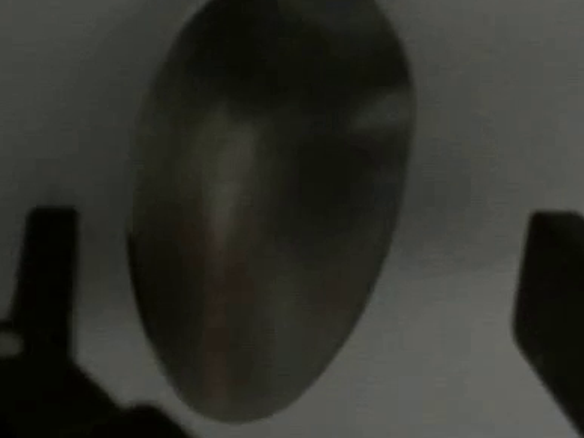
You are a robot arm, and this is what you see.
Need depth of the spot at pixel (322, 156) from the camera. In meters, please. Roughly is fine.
0.15 m
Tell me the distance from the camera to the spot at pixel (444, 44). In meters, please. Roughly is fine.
0.17 m
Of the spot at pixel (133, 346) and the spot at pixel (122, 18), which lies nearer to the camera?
The spot at pixel (122, 18)
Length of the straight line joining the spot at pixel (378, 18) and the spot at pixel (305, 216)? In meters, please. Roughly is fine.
0.03 m
